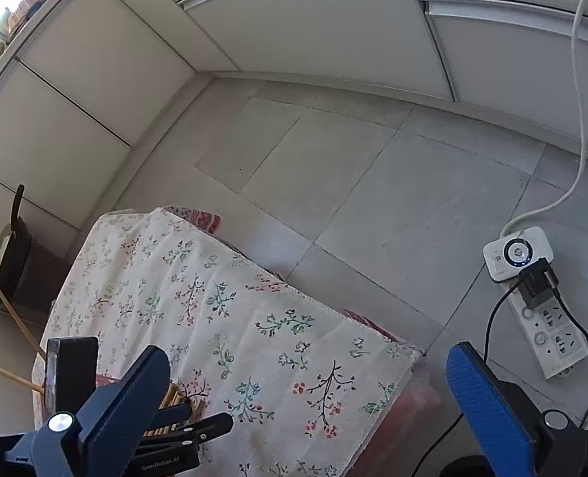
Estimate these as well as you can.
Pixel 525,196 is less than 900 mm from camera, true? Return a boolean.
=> True
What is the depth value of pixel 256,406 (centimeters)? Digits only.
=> 26.8
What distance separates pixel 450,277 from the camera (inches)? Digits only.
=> 19.2
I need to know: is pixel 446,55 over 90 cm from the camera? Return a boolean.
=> False
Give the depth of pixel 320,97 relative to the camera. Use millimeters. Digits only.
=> 875
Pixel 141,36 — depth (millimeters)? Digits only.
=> 1067
